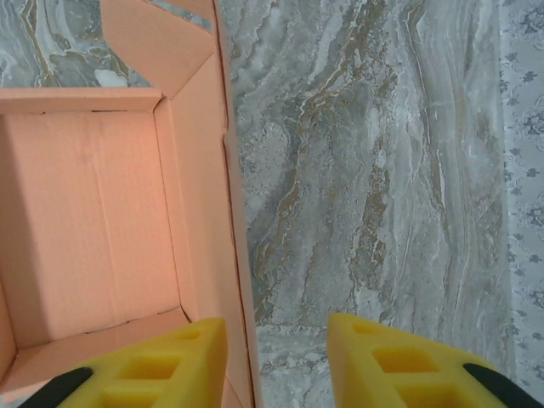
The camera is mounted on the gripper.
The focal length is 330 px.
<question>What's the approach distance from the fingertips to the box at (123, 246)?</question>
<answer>About 11.9cm.</answer>
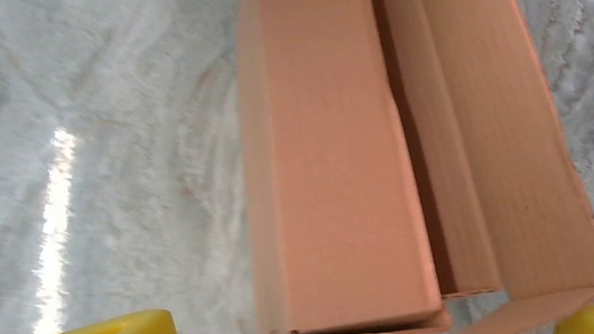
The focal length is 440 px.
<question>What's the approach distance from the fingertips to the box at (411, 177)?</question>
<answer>About 3.9cm.</answer>
